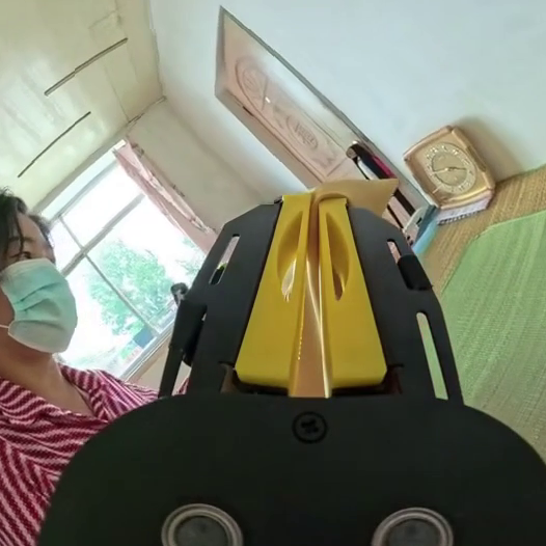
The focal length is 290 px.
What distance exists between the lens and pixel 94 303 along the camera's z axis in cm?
352.2

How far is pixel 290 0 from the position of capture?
1039 mm

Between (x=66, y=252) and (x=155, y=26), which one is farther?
(x=66, y=252)

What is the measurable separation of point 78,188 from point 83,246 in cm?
78.3

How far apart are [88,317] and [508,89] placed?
4.482 meters

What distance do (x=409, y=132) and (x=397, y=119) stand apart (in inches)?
3.68

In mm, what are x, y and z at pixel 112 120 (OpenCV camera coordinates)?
(-2101, -1776, 3082)

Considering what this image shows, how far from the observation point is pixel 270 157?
2652 mm

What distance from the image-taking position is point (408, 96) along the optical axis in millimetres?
1072

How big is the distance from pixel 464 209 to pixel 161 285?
133.66 inches

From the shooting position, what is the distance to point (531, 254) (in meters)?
0.720

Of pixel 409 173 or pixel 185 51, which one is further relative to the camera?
pixel 185 51

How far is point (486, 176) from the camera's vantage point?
3.407ft

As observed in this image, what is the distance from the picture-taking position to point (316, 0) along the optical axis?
3.113 ft

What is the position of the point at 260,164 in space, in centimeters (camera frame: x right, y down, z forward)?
(-15.5, -113.9, 296.0)

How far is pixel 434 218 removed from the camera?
1.432 metres

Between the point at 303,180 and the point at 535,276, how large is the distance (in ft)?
7.107

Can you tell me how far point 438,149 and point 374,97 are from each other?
0.430m

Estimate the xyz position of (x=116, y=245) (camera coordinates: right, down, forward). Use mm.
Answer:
(-2060, -276, 3600)

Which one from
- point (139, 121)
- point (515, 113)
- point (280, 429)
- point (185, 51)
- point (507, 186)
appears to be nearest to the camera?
point (280, 429)

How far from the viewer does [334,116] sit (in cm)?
158.8

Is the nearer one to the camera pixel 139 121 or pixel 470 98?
pixel 470 98

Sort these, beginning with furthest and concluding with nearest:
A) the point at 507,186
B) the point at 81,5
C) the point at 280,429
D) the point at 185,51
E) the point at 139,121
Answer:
the point at 139,121 > the point at 185,51 > the point at 81,5 > the point at 507,186 > the point at 280,429
